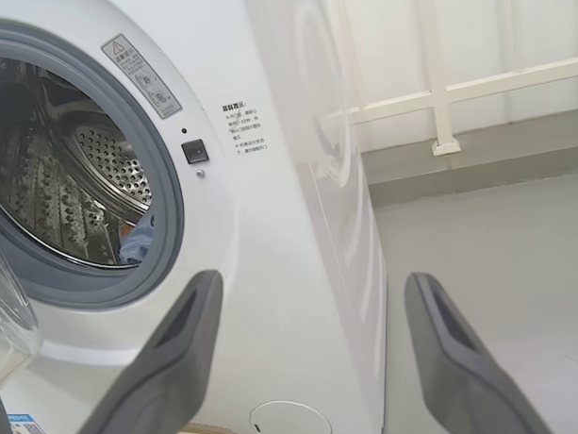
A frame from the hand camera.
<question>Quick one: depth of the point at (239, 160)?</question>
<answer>~436 millimeters.</answer>
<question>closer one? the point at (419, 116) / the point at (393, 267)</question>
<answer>The point at (393, 267).</answer>
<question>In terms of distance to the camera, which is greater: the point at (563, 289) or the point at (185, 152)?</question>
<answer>The point at (563, 289).</answer>
